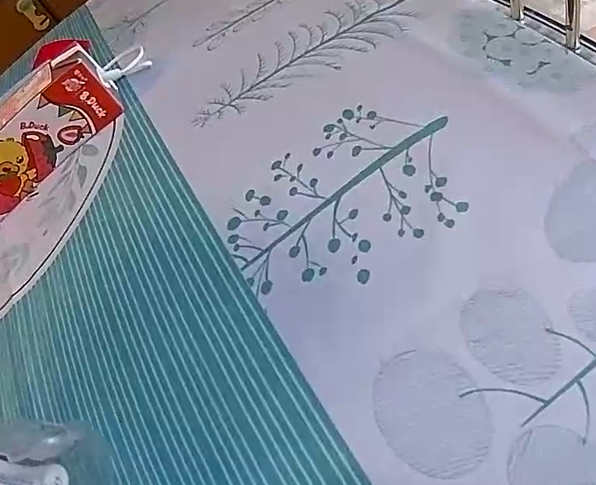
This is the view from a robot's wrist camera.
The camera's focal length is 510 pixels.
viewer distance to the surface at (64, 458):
7.2 in
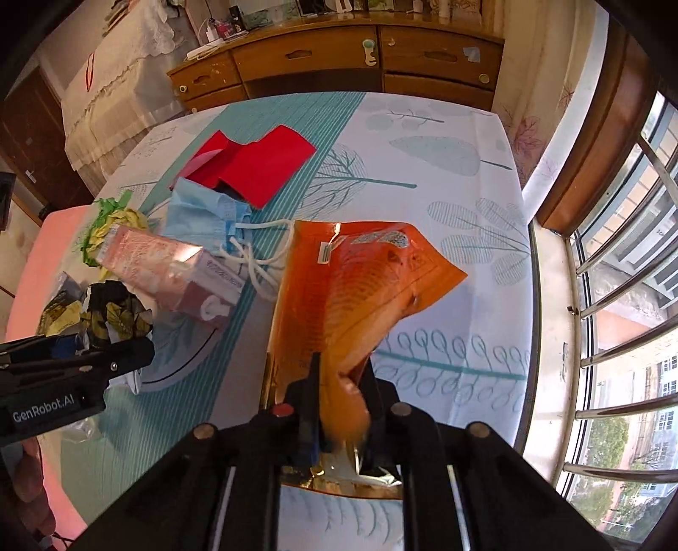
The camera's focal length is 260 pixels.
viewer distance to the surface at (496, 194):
6.9 in
